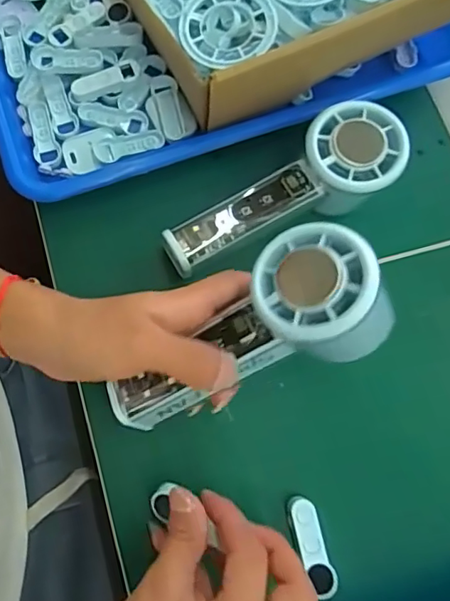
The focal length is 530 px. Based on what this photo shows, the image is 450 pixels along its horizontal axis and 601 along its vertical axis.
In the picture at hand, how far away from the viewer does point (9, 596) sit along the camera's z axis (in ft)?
1.186

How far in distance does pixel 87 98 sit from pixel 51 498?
0.966ft

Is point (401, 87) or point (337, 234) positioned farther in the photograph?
point (401, 87)

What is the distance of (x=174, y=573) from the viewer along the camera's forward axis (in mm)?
269

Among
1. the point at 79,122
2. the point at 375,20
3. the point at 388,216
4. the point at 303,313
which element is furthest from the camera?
the point at 388,216

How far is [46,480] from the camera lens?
0.393m

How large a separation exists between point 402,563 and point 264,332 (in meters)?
0.184

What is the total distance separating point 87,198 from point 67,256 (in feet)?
0.144

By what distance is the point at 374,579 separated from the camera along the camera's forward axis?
36.0cm

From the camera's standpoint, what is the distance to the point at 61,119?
1.169 feet

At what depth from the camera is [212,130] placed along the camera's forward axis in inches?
13.78

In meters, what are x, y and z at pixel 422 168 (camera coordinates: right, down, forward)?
(0.132, -0.096, 0.398)

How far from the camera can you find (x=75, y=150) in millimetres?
355

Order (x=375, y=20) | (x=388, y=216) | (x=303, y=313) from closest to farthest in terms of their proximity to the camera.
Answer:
(x=303, y=313) → (x=375, y=20) → (x=388, y=216)

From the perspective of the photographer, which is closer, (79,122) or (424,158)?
(79,122)

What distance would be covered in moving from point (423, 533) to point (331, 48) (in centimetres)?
30.1

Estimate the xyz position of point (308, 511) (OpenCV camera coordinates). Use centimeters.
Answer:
(4.2, 11.8, 33.4)

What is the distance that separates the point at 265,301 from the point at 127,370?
7.6cm

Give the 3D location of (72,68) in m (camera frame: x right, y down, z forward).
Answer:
(-0.111, -0.169, 0.352)

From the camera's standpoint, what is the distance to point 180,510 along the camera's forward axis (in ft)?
0.922

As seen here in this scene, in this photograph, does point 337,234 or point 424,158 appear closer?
point 337,234

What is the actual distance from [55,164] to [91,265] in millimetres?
76

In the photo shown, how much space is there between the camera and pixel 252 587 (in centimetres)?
26.4
